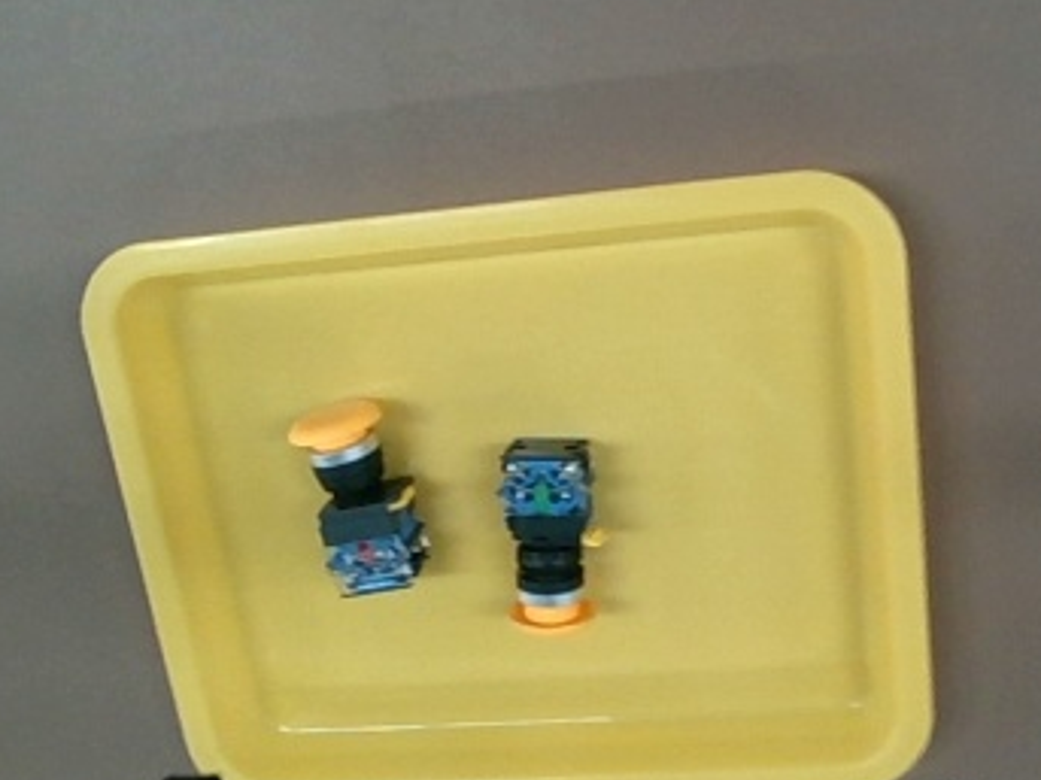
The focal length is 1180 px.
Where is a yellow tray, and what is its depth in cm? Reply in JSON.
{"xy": [714, 329], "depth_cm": 47.8}
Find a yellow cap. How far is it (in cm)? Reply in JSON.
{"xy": [335, 426], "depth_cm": 47.7}
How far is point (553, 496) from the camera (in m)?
0.476
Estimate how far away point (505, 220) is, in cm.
44.8
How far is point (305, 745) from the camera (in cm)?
55.1
